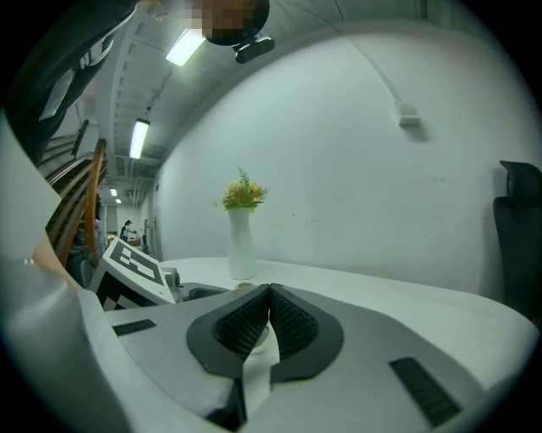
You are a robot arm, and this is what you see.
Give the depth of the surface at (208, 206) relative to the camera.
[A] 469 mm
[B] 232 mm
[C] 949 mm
[C] 949 mm
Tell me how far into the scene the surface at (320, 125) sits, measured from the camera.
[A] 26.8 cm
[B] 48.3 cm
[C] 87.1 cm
[B] 48.3 cm
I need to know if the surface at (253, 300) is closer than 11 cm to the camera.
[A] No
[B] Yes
[B] Yes
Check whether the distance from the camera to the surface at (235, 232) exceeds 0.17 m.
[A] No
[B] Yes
[B] Yes
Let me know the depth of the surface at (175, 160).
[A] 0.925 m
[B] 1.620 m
[B] 1.620 m
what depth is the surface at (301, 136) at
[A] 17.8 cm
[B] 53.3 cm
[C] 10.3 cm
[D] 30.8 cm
[B] 53.3 cm
